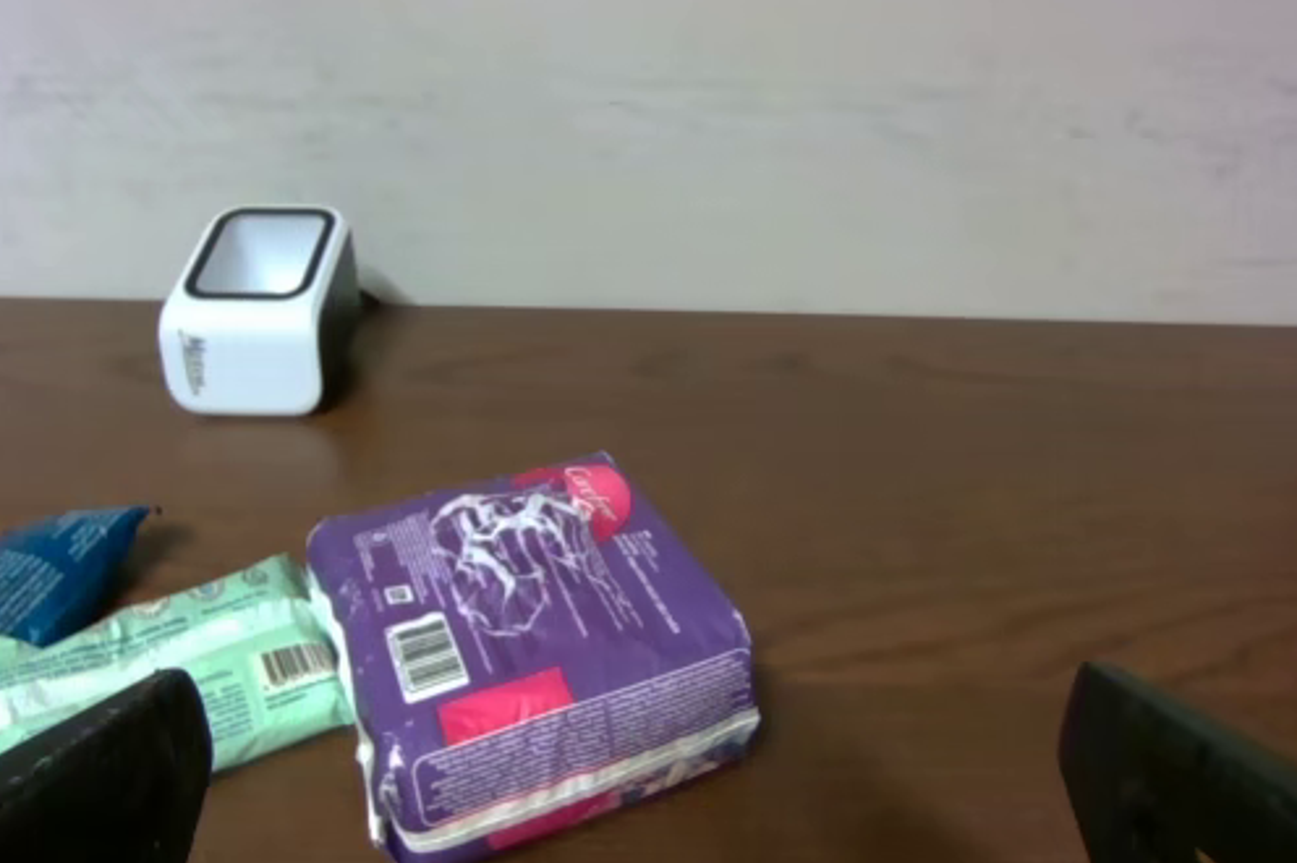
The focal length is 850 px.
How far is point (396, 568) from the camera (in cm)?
28.2
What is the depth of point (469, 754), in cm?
22.9
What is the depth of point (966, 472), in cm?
44.1
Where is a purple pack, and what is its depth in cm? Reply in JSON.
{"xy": [539, 636], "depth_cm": 25.7}
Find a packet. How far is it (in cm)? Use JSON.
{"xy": [231, 628], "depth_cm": 29.0}
